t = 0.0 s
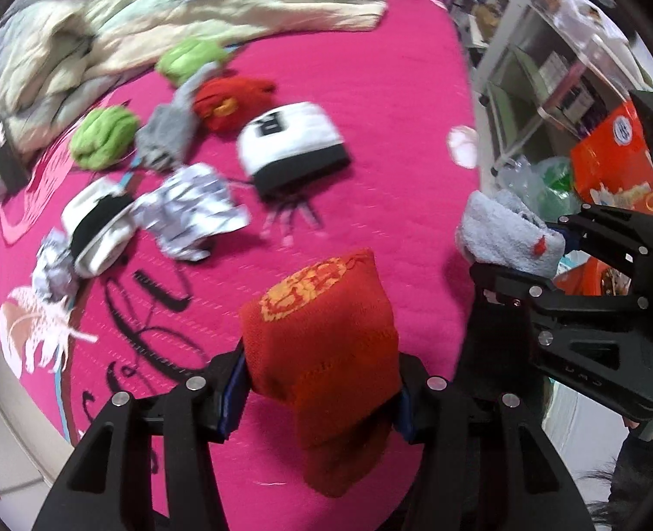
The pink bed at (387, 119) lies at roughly 22.1cm from the camera.
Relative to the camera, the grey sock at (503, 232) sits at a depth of 11.0cm.
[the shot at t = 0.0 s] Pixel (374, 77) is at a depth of 23.8cm.
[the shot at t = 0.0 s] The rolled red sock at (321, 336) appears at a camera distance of 7.8cm.
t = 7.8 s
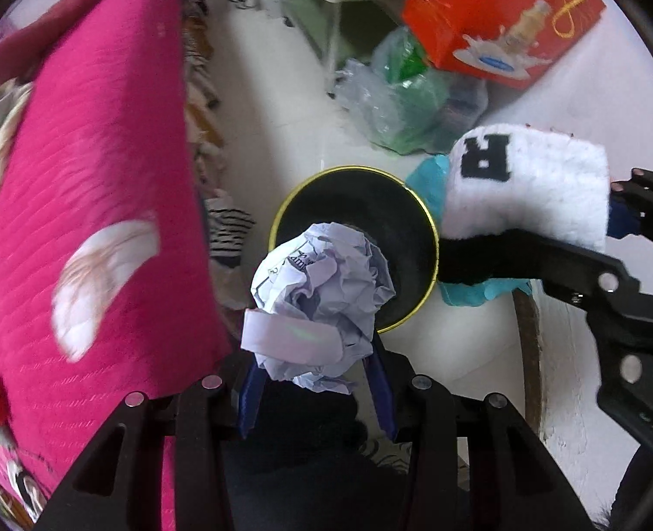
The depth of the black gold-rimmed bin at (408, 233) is 44.9cm.
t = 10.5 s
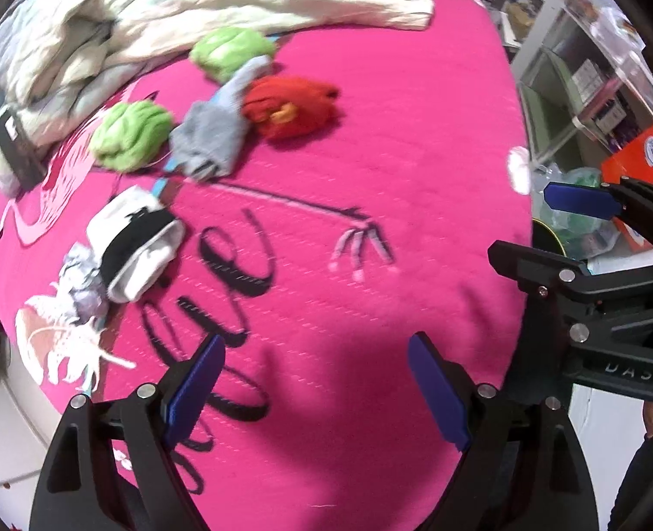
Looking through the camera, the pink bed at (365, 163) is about 18.8cm away.
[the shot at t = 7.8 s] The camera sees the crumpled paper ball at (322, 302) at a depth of 8.5cm.
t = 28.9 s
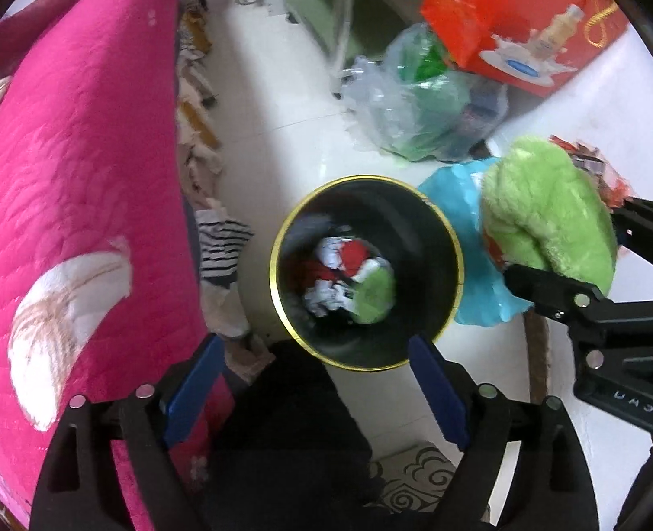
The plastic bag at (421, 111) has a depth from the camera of 38.3cm.
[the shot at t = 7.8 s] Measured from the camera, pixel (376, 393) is 8.3cm away.
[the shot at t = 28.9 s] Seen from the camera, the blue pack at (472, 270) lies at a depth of 45.2cm.
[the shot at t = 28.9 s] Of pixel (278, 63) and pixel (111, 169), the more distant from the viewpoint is pixel (278, 63).
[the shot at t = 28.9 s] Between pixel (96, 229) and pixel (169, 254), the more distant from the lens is pixel (169, 254).
